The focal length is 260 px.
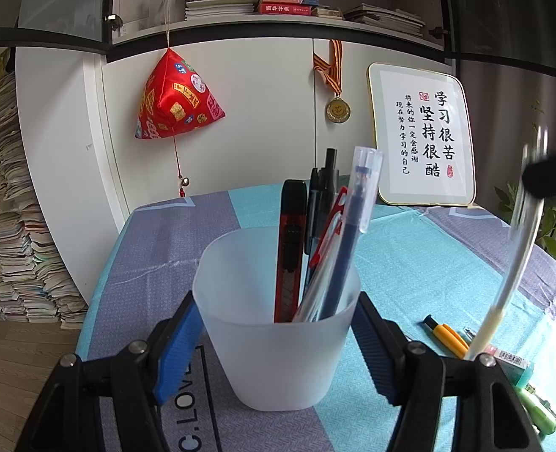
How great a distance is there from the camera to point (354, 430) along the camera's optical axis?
11.5 centimetres

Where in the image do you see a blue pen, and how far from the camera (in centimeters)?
(352,232), 10.3 centimeters

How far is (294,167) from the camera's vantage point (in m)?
0.677

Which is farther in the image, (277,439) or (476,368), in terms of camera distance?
(277,439)

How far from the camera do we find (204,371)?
157mm

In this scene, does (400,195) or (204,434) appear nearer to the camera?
(204,434)

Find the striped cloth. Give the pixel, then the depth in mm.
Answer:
(426, 265), 247 mm

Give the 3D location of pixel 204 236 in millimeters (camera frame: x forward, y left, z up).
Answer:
(315, 92, -12)

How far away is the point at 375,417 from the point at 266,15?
29.04 inches

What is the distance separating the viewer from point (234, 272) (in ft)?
0.456

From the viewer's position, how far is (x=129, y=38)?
1.392 feet

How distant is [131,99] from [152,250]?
0.431m

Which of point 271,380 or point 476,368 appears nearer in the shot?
point 476,368

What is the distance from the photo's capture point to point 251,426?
122mm

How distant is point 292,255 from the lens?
13.1cm

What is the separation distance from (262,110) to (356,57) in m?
0.300

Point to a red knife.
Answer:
(290, 249)

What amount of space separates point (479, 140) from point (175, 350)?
99.5 cm

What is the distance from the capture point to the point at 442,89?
0.342 metres

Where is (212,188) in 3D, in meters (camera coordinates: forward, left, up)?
(0.650, 0.169, 0.096)
